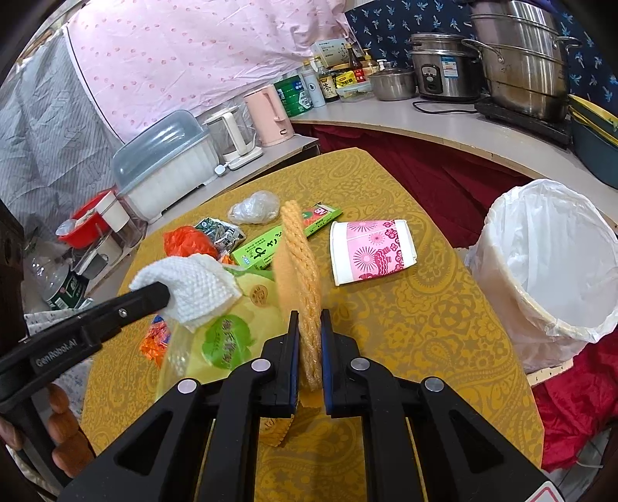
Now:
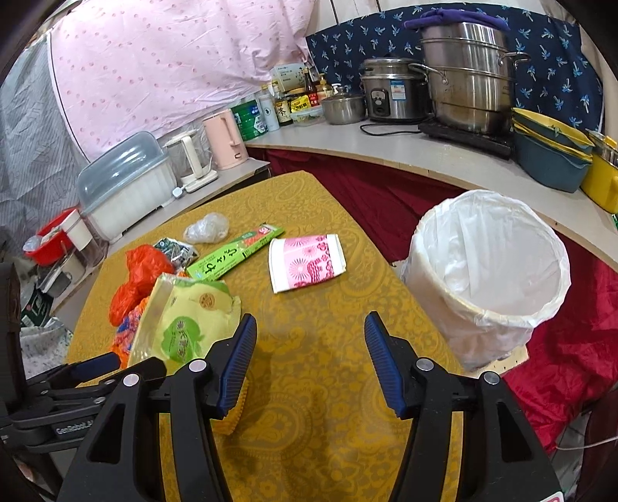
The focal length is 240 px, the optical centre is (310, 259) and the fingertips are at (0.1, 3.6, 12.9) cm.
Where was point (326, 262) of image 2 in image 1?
[396, 251]
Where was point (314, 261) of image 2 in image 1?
[382, 250]
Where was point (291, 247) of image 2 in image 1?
[355, 233]
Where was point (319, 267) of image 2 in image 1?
[387, 257]
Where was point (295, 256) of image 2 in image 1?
[360, 244]
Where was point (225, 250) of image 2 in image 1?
[276, 232]
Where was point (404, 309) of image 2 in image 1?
[478, 311]
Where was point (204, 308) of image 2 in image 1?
[255, 304]
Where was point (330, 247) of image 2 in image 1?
[400, 235]
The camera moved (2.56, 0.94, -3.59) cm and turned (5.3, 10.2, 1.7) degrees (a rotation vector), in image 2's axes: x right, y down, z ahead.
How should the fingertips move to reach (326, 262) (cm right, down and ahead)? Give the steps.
Same point in image 1: (396, 251)
Lens distortion: too large to triangulate
Depth by eye ~ 28.2 cm
Right of the camera = (x - centre x) * depth / focal length = (326 - 310) * 28.2 / 240 = 1.9 cm
Down from the camera = (y - centre y) * depth / focal length = (262 - 259) * 28.2 / 240 = 0.4 cm
Offset = (right, down, depth) - fingertips = (1.9, 0.4, 28.2) - (0.1, 3.6, 12.9) = (1.8, -3.2, 15.3) cm
Would the fingertips close on that exact spot? no
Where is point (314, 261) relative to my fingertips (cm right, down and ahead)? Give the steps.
Same point in image 1: (382, 250)
Lens distortion: too large to triangulate
Depth by eye ~ 28.3 cm
Right of the camera = (x - centre x) * depth / focal length = (314 - 310) * 28.3 / 240 = 0.5 cm
Down from the camera = (y - centre y) * depth / focal length = (261 - 259) * 28.3 / 240 = 0.2 cm
Offset = (right, down, depth) - fingertips = (0.5, 0.2, 28.3) - (0.1, 3.6, 12.9) = (0.4, -3.4, 15.4) cm
Would the fingertips close on that exact spot? no
